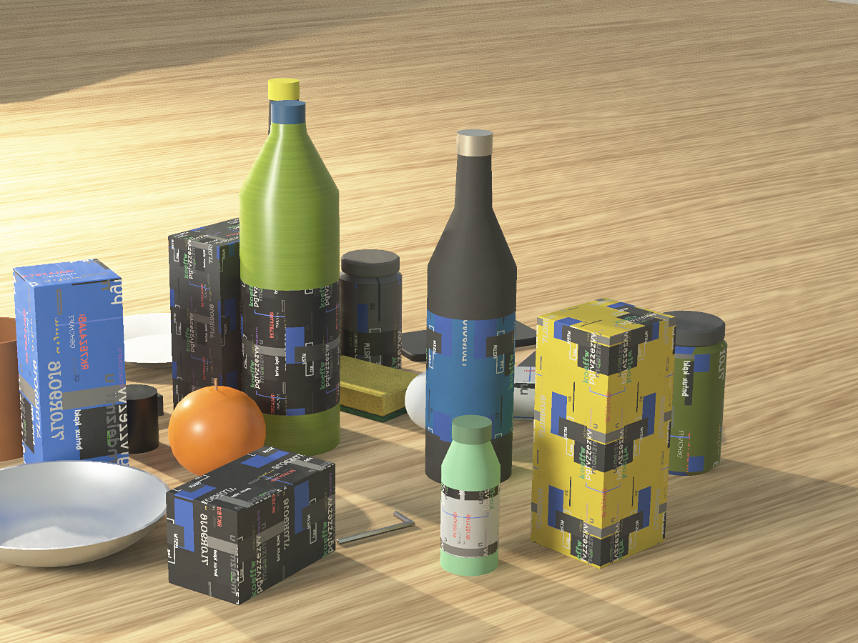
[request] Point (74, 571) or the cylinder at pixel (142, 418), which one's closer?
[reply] Point (74, 571)
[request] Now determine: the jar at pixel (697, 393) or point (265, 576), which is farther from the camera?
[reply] The jar at pixel (697, 393)
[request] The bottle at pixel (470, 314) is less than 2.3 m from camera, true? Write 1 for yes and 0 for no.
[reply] 1
